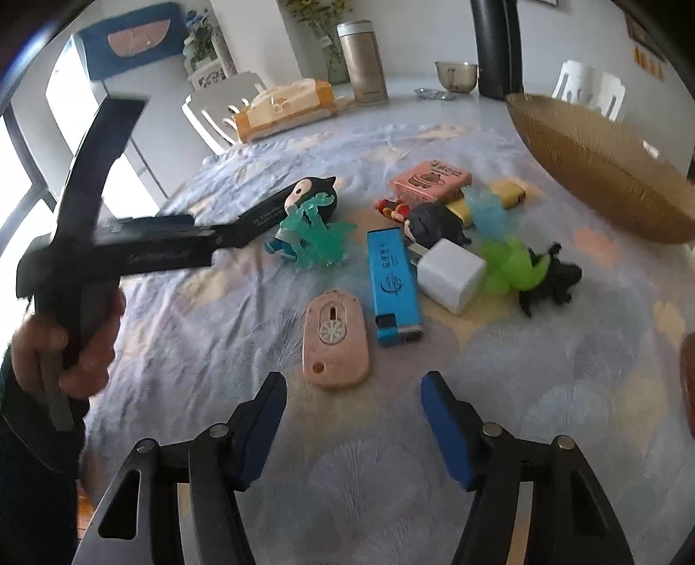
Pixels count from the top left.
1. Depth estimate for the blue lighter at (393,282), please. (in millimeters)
That's 145 mm.
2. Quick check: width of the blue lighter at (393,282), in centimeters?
I'd put it at 2.5 cm.
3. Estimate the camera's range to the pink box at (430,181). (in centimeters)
Roughly 18.4 cm.
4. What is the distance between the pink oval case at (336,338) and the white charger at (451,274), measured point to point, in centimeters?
Just about 6.5 cm.
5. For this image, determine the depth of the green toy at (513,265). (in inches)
Depth: 4.7 in.
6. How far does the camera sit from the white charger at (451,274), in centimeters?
The camera is 12.3 cm from the white charger at (451,274).
